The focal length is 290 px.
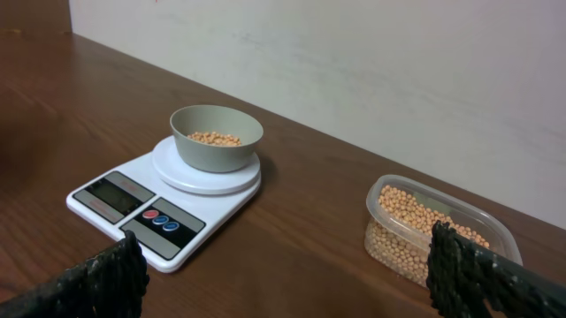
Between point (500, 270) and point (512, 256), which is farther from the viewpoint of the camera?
point (512, 256)

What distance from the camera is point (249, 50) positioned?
0.663m

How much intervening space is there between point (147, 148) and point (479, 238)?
0.475 metres

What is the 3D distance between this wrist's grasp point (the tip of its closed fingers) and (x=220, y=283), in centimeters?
20.8

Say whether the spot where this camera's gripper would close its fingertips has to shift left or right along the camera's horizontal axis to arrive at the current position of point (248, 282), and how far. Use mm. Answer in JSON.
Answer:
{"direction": "left", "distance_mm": 31}

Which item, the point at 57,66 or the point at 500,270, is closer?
the point at 500,270

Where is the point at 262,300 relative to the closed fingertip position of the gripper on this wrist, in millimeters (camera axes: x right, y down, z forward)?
(-17, 100, 174)

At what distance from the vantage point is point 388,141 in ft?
1.989

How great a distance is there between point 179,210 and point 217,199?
45 millimetres

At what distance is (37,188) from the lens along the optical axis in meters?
0.329

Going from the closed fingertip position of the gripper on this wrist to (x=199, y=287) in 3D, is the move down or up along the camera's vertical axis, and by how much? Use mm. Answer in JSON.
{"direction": "down", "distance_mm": 87}

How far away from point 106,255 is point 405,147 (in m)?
0.602

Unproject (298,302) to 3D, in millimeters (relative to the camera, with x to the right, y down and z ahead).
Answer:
(18, 140, 277)

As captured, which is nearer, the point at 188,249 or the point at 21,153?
the point at 188,249

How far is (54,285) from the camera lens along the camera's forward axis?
6.9 centimetres

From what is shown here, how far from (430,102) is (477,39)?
0.124m

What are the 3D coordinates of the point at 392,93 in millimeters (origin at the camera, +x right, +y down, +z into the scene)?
(223, -128, 568)

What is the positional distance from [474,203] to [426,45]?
0.308m

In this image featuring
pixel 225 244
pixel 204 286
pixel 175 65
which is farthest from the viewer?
pixel 175 65

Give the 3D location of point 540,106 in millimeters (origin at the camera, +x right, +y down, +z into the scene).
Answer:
(441, -87, 482)

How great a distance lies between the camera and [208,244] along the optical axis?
31.2 cm

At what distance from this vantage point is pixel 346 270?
1.061ft

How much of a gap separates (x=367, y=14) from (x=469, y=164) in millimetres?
351

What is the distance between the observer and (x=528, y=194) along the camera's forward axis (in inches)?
20.98

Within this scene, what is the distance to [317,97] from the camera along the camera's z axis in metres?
0.636

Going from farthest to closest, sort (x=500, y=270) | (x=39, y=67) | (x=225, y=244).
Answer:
(x=39, y=67) > (x=225, y=244) > (x=500, y=270)

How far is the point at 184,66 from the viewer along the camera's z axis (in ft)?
2.494
